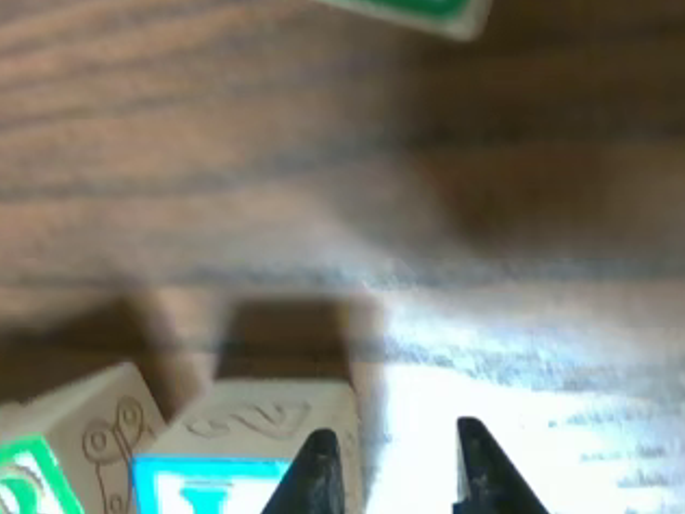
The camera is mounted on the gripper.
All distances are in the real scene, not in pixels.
Q1. How much is the distance from the point at (x=105, y=376) to the point at (x=50, y=319)?
A1. That's roughly 1.7 centimetres.

Q2. How much is the distance from the point at (x=213, y=458) to the point at (x=382, y=261)?
A2. That's roughly 4.4 centimetres.

Q3. How much is the distance from the point at (x=98, y=471) to the point at (x=675, y=265)?
A3. That's roughly 10.6 centimetres.

